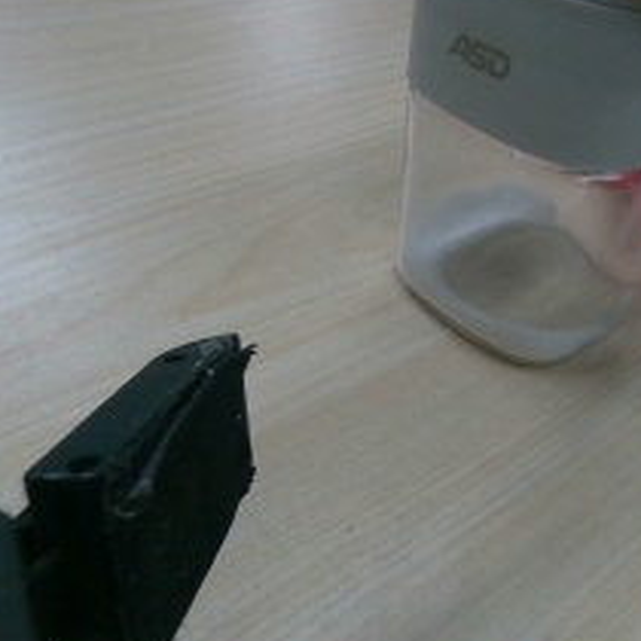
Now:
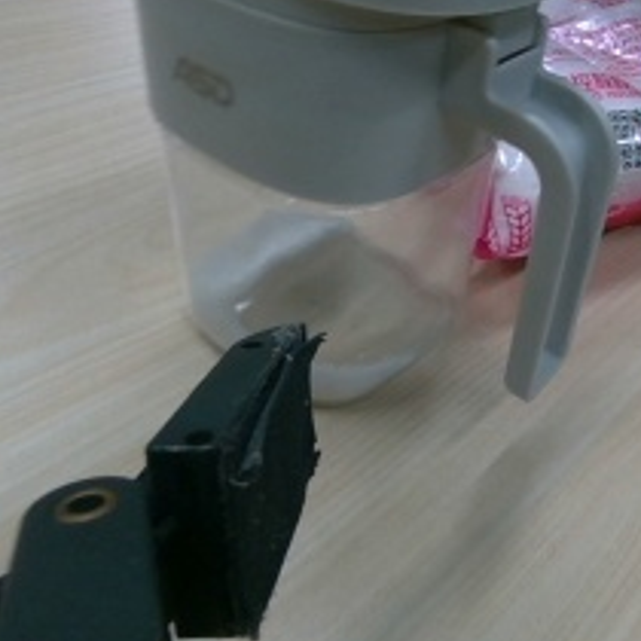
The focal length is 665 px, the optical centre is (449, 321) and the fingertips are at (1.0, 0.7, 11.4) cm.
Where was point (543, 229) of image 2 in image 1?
out of view
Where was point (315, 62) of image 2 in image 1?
[593, 38]
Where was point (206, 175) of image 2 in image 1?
[454, 143]
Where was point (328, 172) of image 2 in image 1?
[581, 141]
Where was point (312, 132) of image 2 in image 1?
[576, 103]
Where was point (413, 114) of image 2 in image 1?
out of view
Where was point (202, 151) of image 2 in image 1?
[461, 119]
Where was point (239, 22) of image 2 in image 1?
[531, 2]
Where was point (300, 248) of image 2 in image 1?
[509, 219]
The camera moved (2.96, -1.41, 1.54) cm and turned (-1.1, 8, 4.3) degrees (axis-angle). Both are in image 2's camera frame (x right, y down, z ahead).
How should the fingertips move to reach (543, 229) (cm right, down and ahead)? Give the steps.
Match in image 1: out of view, so can't triangulate
Estimated depth ≈ 13.6 cm
Right of the camera = (x - centre x) * depth / focal length = (543 - 449) * 13.6 / 665 = 1.9 cm
Down from the camera = (y - centre y) * depth / focal length = (229 - 321) * 13.6 / 665 = -1.9 cm
From the fingertips = (right, down, depth) - fingertips = (1.9, -1.9, 13.6) - (1.0, 0.7, 11.4) = (0.9, -2.6, 2.2) cm
Would the fingertips close on that exact spot? no
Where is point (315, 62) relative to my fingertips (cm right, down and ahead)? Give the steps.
Match in image 1: (593, 38)
Lens distortion: small
Without the rotation = (593, 38) rotated by (1.1, -8, -4.3) degrees = (477, 22)
Shift in x = 477 - 315 = 162 px
Pixels from centre = 477 - 449 = 28 px
Depth = (focal length * move right - pixels from centre * move ahead) / shift = (665 * 2.96 - 28 * 1.54) / 162 = (1968.4 - 43.12) / 162 = 1925.28 / 162 = 11.9 cm
Right of the camera = (x - centre x) * depth / focal length = (315 - 449) * 11.9 / 665 = -2.4 cm
Down from the camera = (y - centre y) * depth / focal length = (62 - 321) * 11.9 / 665 = -4.6 cm
From the fingertips = (right, down, depth) - fingertips = (-2.4, -4.6, 11.9) - (1.0, 0.7, 11.4) = (-3.4, -5.3, 0.5) cm
Would the fingertips close on that exact spot? no
